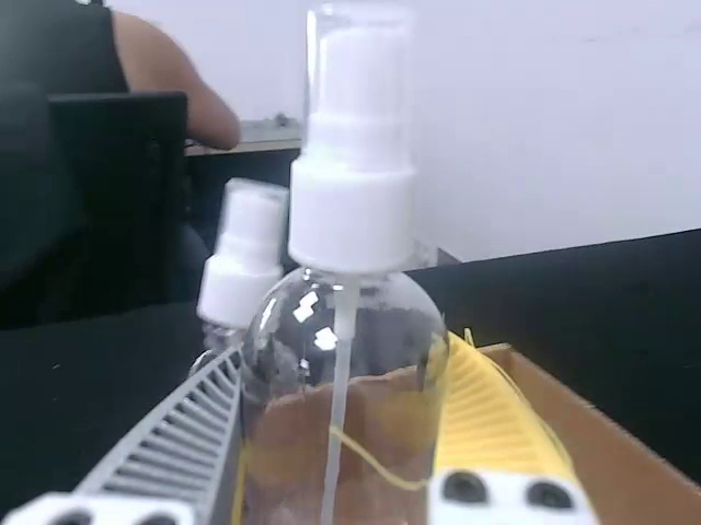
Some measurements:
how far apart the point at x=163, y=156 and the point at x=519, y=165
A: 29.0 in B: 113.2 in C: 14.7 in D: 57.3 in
A: 29.0 in
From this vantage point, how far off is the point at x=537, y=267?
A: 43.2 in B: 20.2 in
B: 20.2 in
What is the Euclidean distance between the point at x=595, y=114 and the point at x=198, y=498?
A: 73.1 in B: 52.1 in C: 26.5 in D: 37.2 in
D: 37.2 in
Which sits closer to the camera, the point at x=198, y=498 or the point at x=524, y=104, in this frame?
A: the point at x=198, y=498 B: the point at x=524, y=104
A: the point at x=198, y=498
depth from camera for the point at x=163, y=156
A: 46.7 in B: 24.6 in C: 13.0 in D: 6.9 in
B: 24.6 in
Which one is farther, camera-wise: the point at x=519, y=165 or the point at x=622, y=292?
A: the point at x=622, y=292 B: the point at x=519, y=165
B: the point at x=519, y=165
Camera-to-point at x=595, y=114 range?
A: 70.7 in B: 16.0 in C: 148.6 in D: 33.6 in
D: 33.6 in
